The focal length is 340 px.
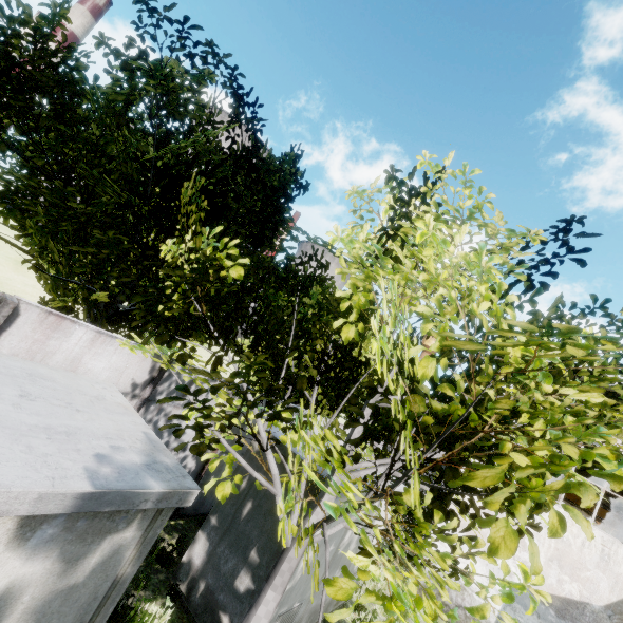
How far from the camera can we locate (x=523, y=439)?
243cm

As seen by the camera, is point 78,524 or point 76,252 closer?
point 78,524

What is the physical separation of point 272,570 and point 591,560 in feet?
40.9

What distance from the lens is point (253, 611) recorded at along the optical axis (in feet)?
13.9

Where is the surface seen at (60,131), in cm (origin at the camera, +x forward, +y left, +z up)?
(717, 534, 385)

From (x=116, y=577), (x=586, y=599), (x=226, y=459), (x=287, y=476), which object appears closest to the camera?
(x=116, y=577)

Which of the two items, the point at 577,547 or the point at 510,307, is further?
the point at 577,547

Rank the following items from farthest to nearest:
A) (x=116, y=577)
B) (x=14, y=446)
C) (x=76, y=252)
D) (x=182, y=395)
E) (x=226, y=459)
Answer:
1. (x=182, y=395)
2. (x=76, y=252)
3. (x=226, y=459)
4. (x=116, y=577)
5. (x=14, y=446)

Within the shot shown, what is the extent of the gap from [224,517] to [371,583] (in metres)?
7.38

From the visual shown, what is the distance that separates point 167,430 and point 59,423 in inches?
201

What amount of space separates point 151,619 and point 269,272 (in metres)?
6.23

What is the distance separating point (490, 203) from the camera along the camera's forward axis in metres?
4.08

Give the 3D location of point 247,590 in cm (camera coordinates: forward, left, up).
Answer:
(613, 112, -493)

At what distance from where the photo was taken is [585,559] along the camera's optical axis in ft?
36.2

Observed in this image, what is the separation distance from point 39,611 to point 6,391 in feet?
5.67

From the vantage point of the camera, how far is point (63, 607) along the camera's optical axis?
2754 millimetres

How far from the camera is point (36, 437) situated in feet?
8.73

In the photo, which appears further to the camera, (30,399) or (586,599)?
(586,599)

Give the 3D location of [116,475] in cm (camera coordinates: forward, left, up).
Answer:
(279, 157, -132)

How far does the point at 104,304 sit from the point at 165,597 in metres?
6.39

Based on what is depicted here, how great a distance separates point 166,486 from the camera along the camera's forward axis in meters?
3.05

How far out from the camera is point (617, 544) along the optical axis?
427 inches

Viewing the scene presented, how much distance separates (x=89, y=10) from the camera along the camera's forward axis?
167 ft
